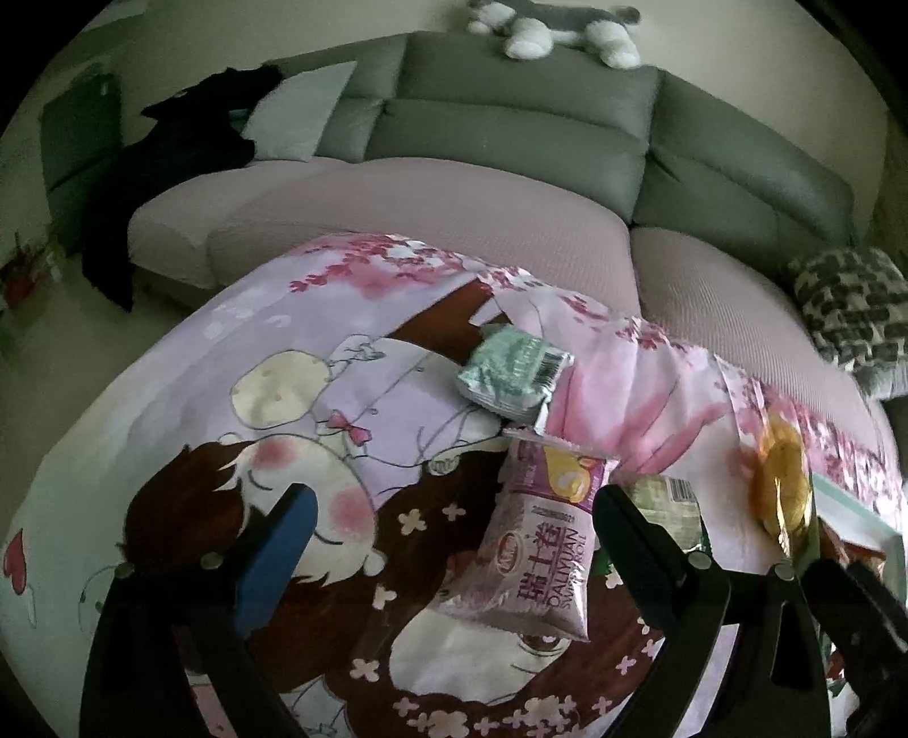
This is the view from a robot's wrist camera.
the green-and-white packet @ (511, 374) span across:
2 inches
closer one (the cartoon-print cloth @ (283, 369), the purple Swiss-roll packet @ (539, 545)):
the purple Swiss-roll packet
distance from the cartoon-print cloth @ (283, 369) to the purple Swiss-roll packet @ (539, 545):
7 inches
